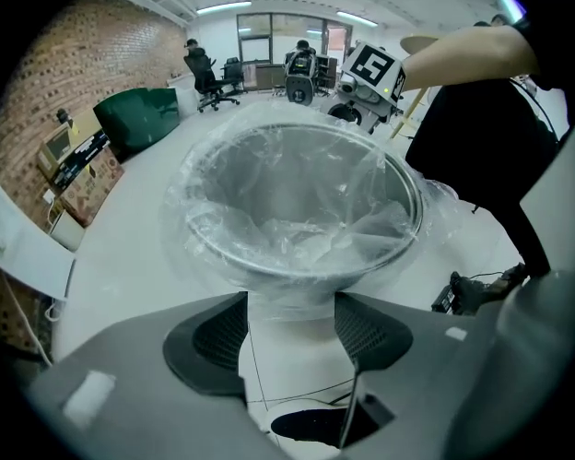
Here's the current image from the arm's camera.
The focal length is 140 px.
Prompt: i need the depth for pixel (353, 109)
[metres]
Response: 0.18 m

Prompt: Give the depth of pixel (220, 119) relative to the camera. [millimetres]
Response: 1264 mm

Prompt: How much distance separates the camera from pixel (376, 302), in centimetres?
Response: 6 cm

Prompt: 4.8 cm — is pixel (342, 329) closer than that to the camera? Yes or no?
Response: no

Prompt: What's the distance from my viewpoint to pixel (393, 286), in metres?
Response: 0.34 m

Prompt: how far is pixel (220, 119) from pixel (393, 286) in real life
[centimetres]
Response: 204 cm

